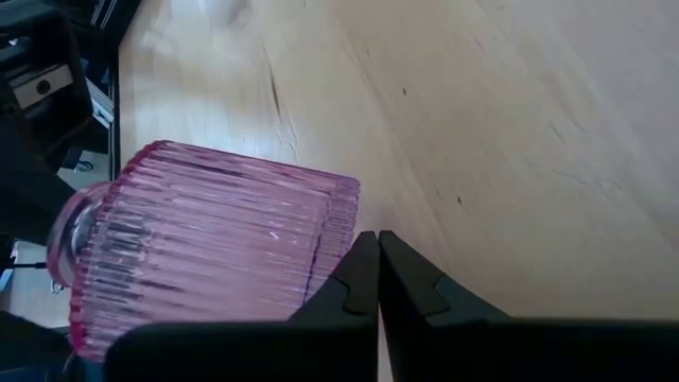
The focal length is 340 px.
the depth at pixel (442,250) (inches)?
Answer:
4.0 inches
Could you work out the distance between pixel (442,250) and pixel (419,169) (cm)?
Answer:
2.6 centimetres
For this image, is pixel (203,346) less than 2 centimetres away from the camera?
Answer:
no
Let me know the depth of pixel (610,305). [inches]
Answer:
2.9 inches
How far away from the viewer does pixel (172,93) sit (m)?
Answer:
0.276 metres
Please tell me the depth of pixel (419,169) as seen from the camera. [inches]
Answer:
4.3 inches
